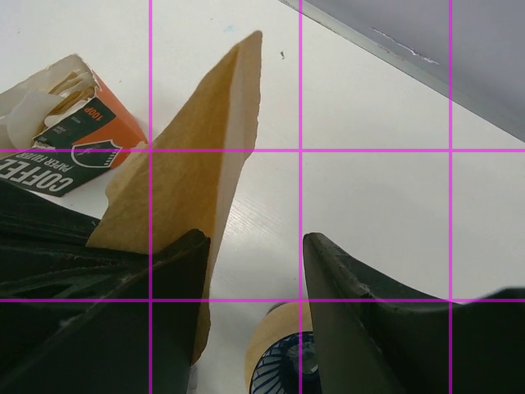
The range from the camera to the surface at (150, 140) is 16.7 inches.
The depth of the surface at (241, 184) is 16.3 inches.
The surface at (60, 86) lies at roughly 12.0 inches from the camera.
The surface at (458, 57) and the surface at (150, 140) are 16.4 inches apart.
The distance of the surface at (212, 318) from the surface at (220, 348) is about 1.5 inches.
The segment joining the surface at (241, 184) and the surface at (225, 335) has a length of 7.3 inches.
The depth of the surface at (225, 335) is 15.1 inches.
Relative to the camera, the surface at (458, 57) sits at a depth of 16.2 inches.
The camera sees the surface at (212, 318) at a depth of 15.2 inches.
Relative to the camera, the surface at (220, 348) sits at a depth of 15.0 inches.
